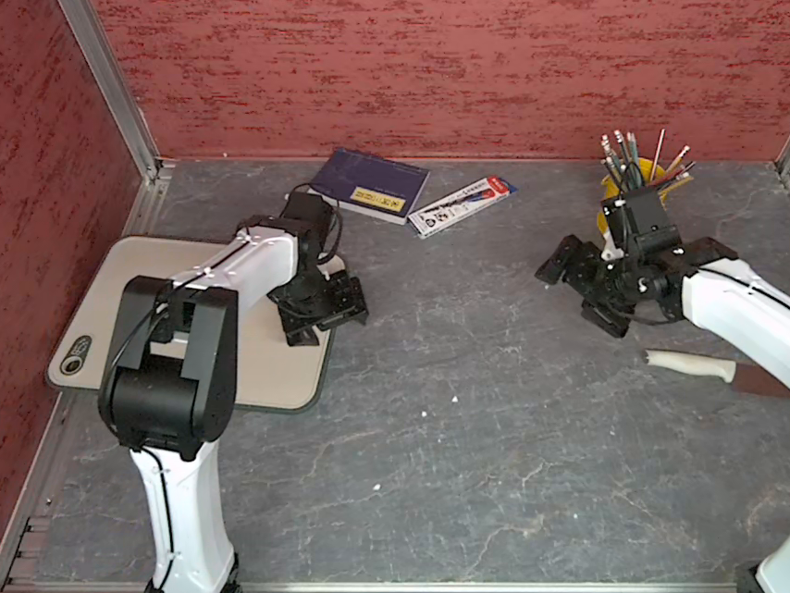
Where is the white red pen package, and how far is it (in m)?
(477, 196), 1.162 m
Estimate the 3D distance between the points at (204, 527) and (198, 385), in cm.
17.1
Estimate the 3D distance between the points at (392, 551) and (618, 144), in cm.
67.4
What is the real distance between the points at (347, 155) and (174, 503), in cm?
75.4
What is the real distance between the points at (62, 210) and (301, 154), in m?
0.417
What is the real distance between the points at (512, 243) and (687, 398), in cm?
35.8
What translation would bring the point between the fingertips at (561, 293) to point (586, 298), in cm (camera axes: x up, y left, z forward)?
0.5, -1.3, -10.2
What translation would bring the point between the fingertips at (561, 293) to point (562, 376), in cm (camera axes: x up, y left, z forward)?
-12.4, -1.1, 4.6
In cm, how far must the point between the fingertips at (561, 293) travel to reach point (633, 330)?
16.7
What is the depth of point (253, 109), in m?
1.183
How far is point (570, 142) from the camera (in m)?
1.239
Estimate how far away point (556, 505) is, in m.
0.854
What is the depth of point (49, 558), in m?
0.810
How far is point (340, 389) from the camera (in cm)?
95.1
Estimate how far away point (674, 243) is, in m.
0.726
